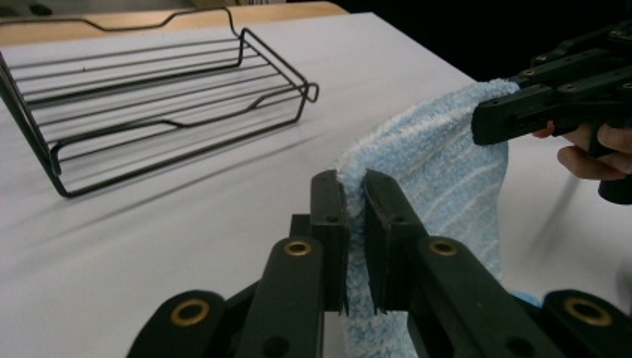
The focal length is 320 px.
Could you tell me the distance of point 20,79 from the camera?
0.267 metres

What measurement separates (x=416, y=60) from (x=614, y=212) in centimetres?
31.6

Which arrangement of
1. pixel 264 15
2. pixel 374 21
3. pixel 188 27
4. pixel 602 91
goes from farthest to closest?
pixel 374 21, pixel 264 15, pixel 188 27, pixel 602 91

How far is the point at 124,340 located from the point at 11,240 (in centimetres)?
9.1

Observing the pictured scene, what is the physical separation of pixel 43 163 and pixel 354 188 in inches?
7.29

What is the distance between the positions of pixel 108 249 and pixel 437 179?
7.55 inches

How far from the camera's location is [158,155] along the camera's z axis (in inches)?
9.86

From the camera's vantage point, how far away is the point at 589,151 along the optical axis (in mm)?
187

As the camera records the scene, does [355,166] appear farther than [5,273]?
No

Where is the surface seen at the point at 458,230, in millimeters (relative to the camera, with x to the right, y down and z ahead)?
(77, 28, 176)

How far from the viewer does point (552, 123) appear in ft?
0.649

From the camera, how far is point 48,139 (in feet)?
0.772

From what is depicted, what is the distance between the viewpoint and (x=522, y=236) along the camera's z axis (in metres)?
0.289

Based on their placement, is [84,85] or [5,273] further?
[84,85]

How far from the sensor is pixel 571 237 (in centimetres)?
30.2

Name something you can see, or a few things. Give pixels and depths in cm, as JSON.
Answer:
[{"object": "towel", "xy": [438, 179], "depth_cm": 15.4}]

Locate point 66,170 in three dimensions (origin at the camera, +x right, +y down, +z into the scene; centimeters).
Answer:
(-17.3, -0.6, 22.2)

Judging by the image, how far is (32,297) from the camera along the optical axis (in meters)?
0.168
